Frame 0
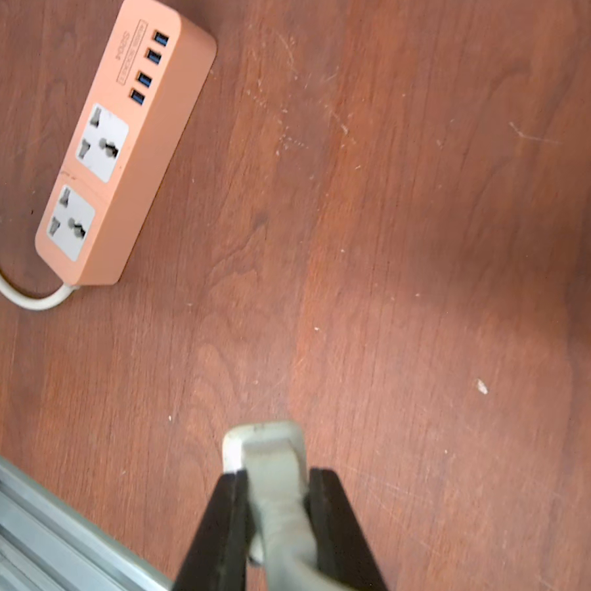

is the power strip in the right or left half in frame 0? Left
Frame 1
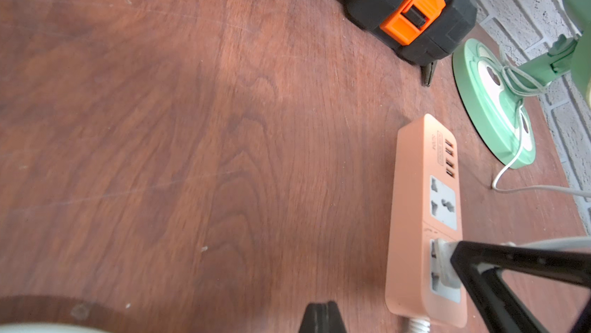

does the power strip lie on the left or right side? Right
